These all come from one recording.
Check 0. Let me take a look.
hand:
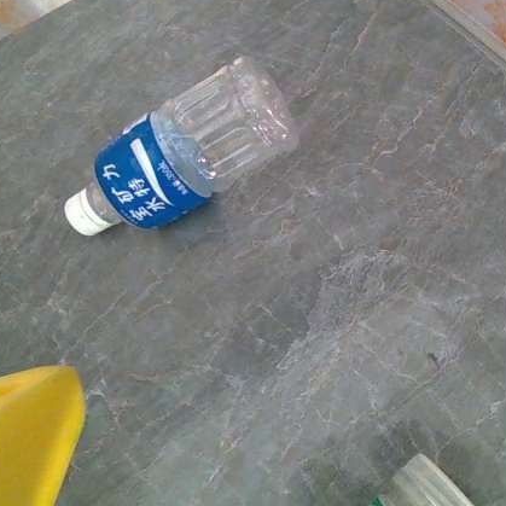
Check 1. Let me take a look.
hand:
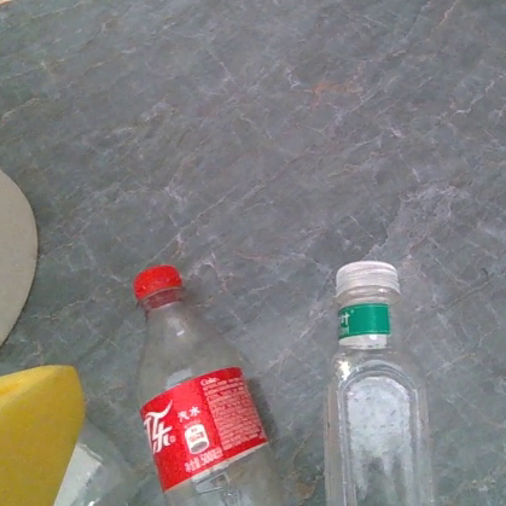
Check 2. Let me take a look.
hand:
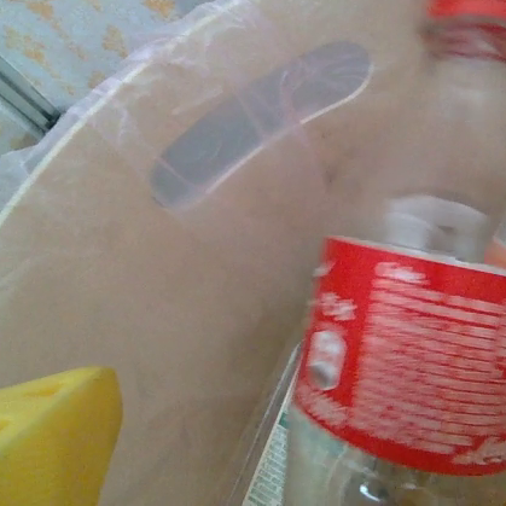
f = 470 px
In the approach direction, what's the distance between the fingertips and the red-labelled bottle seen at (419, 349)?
1.9 cm

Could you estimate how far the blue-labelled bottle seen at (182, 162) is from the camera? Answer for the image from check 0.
28.4 cm

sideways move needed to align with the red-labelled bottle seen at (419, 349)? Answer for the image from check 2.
Right by 2.5 cm

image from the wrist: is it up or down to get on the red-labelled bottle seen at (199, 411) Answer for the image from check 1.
Down

